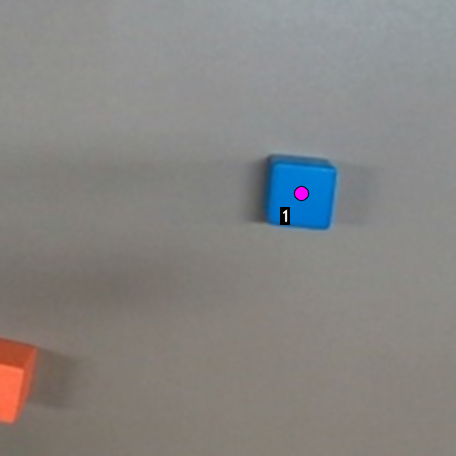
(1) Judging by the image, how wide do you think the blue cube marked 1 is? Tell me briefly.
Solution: The real width of the blue cube marked 1 is roughly 5.5 centimetres.
